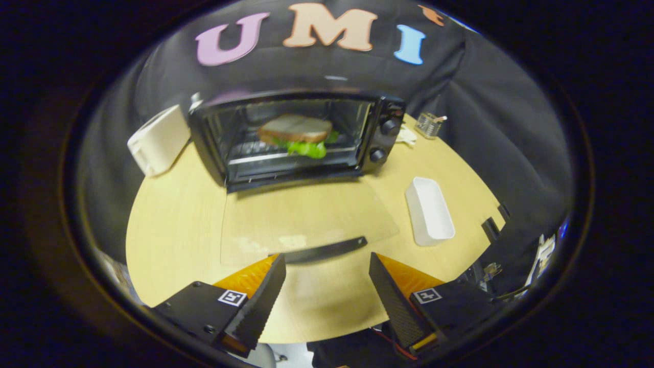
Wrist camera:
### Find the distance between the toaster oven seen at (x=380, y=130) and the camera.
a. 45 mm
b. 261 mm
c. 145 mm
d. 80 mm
b

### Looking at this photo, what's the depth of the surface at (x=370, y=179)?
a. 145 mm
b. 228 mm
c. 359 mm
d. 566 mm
c

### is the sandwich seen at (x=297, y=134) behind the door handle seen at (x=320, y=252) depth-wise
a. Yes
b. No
a

